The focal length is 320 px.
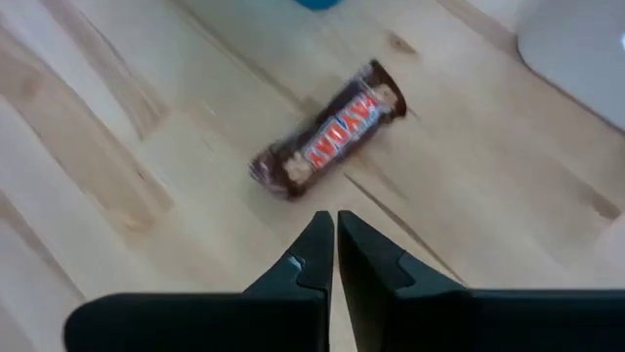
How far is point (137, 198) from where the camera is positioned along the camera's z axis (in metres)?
0.212

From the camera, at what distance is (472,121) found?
7.36 inches

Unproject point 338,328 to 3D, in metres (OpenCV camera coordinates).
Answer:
(0.016, 0.088, 0.184)

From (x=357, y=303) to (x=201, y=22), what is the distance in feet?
0.712

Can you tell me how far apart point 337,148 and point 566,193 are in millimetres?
130

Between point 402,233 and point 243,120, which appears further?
point 243,120

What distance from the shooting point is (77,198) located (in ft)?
0.716

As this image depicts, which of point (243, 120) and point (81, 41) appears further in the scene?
point (81, 41)

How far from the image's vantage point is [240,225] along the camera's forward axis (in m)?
0.199

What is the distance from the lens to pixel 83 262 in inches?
8.33

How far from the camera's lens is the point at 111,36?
23.1 cm

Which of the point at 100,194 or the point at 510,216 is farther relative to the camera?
the point at 100,194

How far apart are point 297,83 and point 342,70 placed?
0.098 feet

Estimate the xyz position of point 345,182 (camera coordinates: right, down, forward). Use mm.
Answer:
(20, 4, 193)

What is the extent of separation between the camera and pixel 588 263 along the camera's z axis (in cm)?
16.9

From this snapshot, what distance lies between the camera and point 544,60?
0.595 feet

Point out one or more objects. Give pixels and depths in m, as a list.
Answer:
- brown candy bar (328, 127): 0.180 m
- table (116, 147): 0.219 m

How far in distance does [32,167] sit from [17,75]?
7.5 cm
